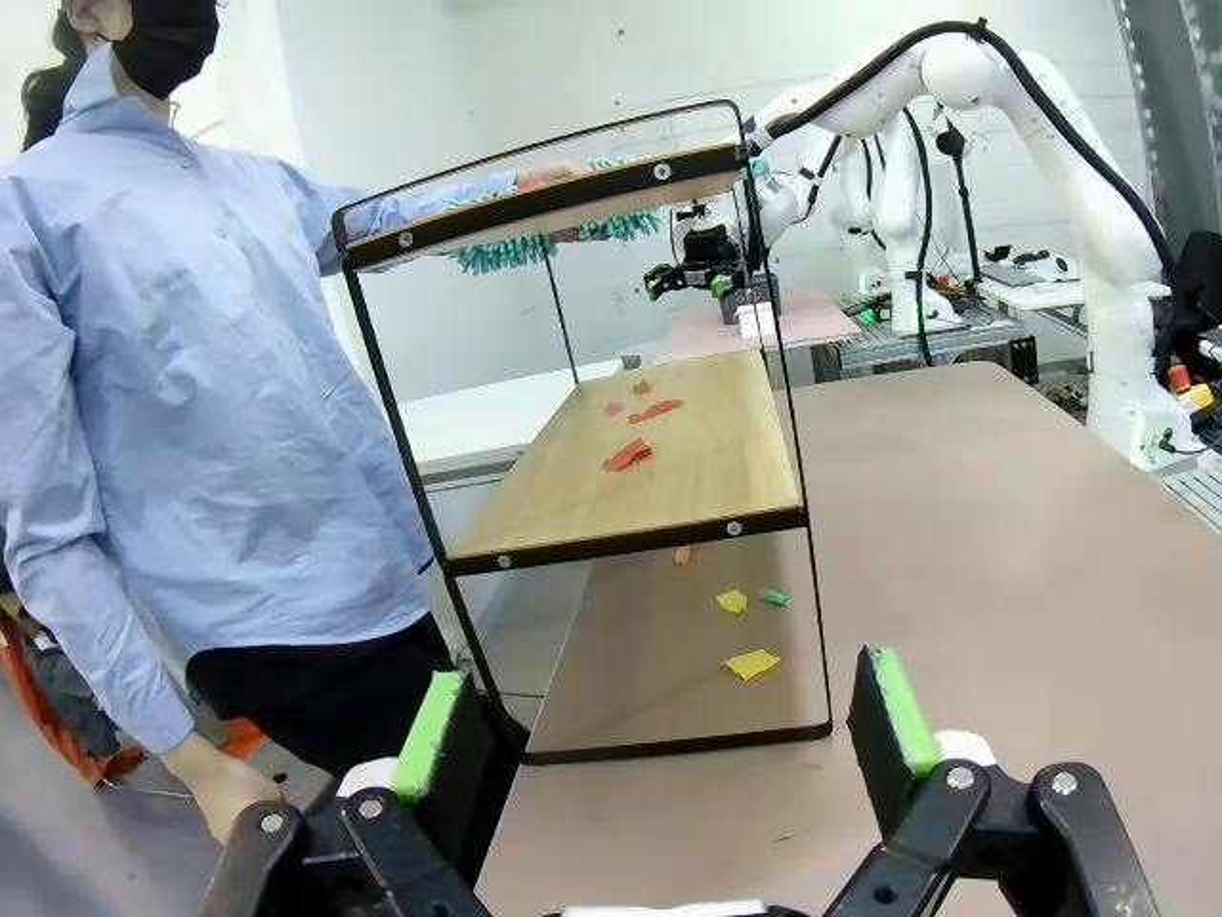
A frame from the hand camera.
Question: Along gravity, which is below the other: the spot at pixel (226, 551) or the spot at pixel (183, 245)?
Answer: The spot at pixel (226, 551)

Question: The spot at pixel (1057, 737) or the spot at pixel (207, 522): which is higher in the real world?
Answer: The spot at pixel (207, 522)

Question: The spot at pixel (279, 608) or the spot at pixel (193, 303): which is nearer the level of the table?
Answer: The spot at pixel (279, 608)

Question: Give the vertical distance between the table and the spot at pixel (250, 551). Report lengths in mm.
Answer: ~138 mm

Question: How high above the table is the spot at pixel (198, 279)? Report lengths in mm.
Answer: ~373 mm

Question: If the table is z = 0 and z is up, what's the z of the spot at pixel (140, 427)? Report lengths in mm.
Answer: ~273 mm

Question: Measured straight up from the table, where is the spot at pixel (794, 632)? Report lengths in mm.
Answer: ~0 mm

